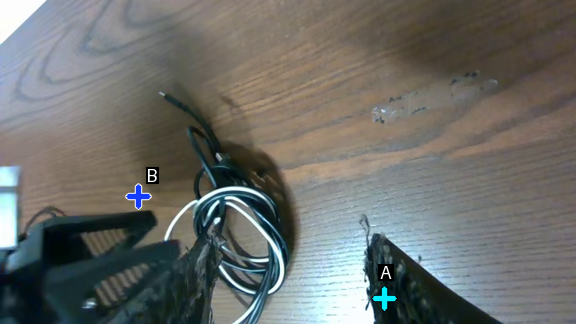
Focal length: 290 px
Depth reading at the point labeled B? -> 355 millimeters
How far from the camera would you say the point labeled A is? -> 83 millimeters
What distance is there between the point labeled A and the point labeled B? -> 342 millimeters
